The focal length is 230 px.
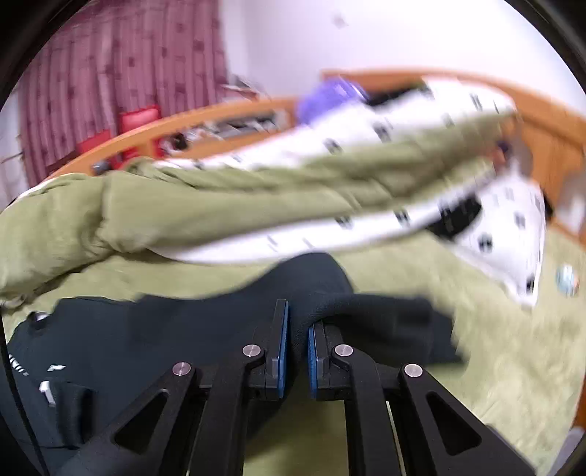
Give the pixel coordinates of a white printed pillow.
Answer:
[505, 227]

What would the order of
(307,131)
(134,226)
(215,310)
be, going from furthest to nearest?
(307,131)
(134,226)
(215,310)

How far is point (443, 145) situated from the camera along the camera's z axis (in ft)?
1.03

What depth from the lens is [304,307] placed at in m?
0.12

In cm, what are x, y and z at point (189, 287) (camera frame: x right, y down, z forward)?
(-16.1, 5.6, 30.6)

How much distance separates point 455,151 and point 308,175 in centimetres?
29.6

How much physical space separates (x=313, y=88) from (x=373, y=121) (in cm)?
96.0

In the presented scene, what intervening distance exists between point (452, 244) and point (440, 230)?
3.8 cm

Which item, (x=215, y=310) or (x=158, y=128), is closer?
(x=215, y=310)

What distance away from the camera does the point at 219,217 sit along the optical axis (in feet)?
1.08

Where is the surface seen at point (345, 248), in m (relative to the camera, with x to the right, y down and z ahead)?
(0.074, -0.002, 0.348)

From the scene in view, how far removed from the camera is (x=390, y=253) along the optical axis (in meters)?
0.34

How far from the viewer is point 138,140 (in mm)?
596

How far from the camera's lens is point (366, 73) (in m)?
0.69

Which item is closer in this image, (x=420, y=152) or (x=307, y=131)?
(x=420, y=152)

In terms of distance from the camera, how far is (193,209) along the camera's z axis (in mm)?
329

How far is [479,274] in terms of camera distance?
276 millimetres

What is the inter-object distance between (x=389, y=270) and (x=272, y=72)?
1775 millimetres
